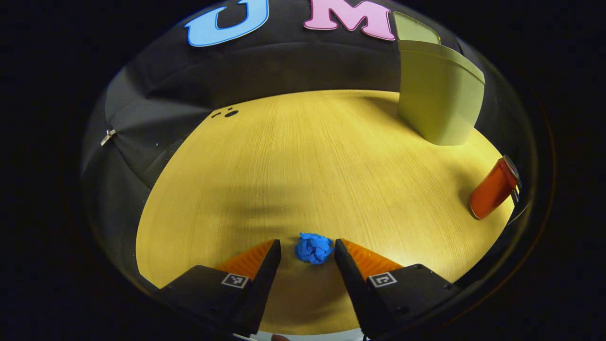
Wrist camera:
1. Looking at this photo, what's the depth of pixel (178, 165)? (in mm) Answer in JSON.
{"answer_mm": 286}
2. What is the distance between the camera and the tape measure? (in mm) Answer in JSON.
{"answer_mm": null}
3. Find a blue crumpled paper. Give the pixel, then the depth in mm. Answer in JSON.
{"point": [313, 248], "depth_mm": 136}
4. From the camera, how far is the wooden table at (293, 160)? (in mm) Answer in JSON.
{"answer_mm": 251}
